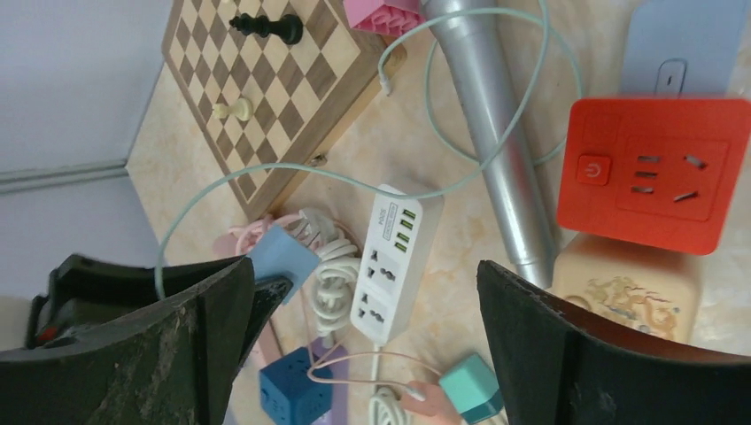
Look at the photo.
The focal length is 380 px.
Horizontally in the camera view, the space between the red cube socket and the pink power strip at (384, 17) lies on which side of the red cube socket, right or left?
left

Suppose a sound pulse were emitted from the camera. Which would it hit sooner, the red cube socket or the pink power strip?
the red cube socket

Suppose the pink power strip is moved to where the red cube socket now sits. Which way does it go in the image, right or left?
right

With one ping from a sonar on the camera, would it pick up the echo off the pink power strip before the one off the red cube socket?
no

